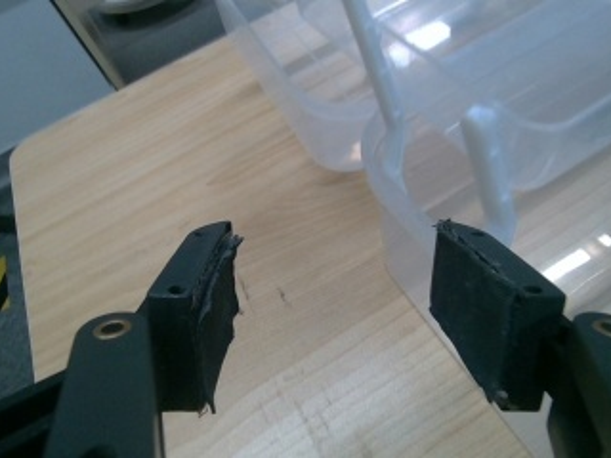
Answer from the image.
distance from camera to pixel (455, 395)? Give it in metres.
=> 0.217 m
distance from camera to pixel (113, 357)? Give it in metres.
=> 0.060 m
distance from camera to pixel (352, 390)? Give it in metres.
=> 0.227 m
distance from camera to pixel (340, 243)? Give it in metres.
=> 0.277 m
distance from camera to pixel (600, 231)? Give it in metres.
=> 0.250 m
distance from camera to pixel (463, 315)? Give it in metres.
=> 0.090 m
